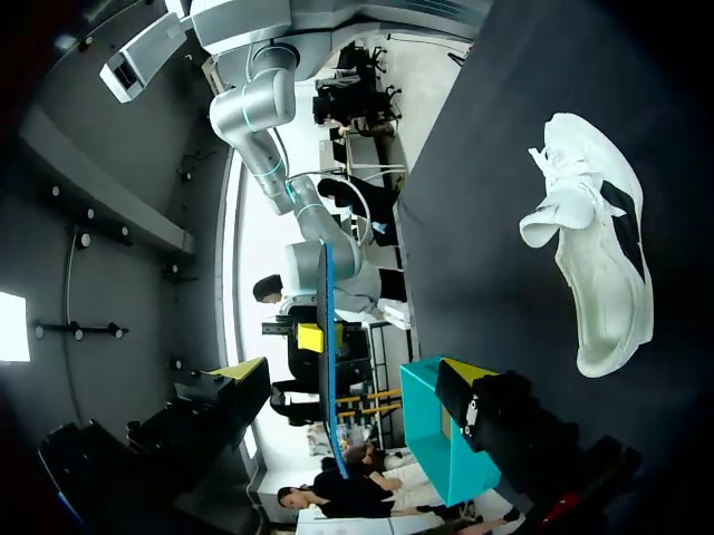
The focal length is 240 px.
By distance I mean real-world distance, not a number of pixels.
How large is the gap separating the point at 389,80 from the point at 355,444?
536.7cm

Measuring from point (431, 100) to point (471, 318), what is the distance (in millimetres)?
2244

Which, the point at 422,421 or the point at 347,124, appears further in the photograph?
the point at 347,124

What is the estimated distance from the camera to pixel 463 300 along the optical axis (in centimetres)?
54.6

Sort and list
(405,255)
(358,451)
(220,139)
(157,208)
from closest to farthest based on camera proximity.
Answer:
(405,255) < (358,451) < (157,208) < (220,139)

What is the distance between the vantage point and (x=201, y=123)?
114.62 inches

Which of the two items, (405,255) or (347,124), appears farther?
(347,124)

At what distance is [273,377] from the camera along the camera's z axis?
2876 mm

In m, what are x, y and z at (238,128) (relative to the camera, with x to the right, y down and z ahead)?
(-0.244, -0.302, 0.381)

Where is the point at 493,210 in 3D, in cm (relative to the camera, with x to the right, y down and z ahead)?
(27.0, -12.3, 39.1)

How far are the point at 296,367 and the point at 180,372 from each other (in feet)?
10.601

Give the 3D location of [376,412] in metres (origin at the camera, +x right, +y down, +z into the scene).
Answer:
(0.252, 1.643, 2.415)

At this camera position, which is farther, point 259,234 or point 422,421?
point 259,234

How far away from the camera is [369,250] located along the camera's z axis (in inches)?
120.11

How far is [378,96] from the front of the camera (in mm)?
2692

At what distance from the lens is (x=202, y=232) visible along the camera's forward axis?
2.839m

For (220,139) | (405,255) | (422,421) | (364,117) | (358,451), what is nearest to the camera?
(422,421)

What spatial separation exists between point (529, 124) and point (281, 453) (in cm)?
411.1

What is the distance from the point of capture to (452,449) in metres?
0.315

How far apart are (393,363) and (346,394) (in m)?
0.900

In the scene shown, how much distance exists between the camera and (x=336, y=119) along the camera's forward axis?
2.850 m

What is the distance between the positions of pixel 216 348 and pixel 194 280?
3.211 ft

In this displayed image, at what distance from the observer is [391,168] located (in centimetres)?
303.6
